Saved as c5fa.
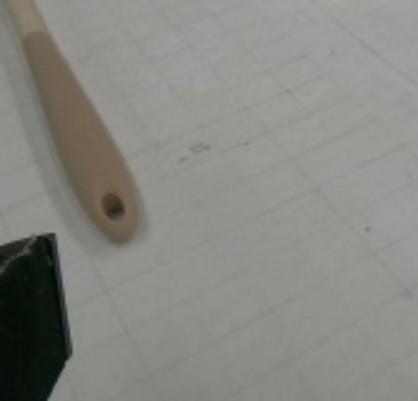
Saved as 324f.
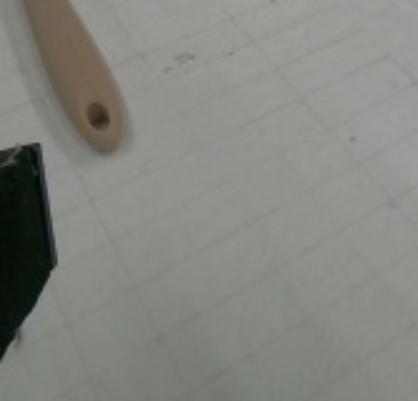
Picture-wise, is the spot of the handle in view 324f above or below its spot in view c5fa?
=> above
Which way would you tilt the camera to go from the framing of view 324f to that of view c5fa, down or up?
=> up
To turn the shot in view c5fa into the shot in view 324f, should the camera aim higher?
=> no
